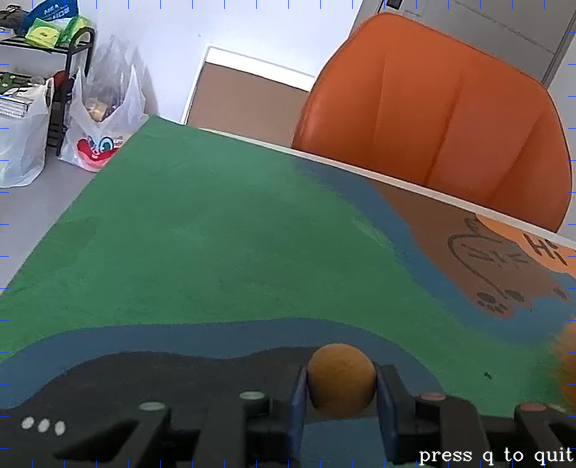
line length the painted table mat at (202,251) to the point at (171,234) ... 2.4 cm
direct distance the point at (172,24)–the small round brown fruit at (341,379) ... 181.2 cm
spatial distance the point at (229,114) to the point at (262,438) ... 172.3 cm
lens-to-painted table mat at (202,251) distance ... 26.8 cm
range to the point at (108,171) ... 31.3 cm
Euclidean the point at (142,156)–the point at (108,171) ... 3.9 cm
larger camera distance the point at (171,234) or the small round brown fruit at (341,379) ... the point at (171,234)
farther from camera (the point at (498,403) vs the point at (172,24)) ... the point at (172,24)
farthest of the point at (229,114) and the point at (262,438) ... the point at (229,114)
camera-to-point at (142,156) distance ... 34.5 cm
